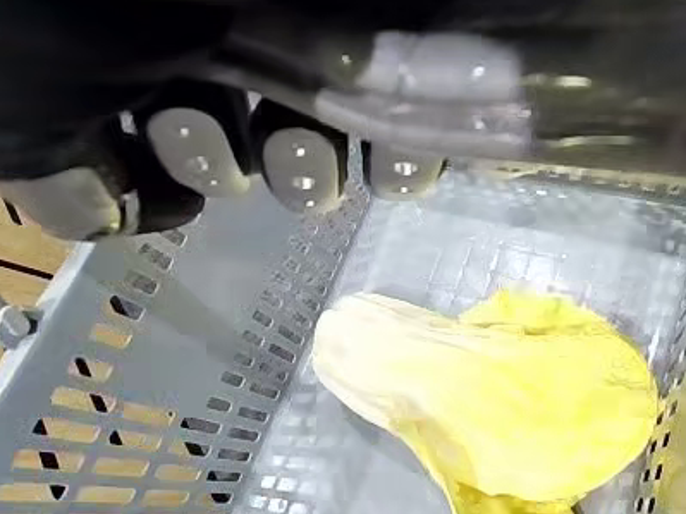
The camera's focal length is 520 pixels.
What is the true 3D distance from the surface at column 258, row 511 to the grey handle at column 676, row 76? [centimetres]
35.0
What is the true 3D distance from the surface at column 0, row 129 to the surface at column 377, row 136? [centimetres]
4.8
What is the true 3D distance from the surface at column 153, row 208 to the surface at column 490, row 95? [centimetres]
6.5
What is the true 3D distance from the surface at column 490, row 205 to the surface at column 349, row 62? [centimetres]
31.2
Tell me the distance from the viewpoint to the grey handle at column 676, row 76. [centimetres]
4.7
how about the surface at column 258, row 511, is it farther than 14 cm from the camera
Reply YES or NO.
YES
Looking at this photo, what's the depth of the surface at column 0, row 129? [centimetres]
6.3
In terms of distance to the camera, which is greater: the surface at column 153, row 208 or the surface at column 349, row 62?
surface at column 153, row 208
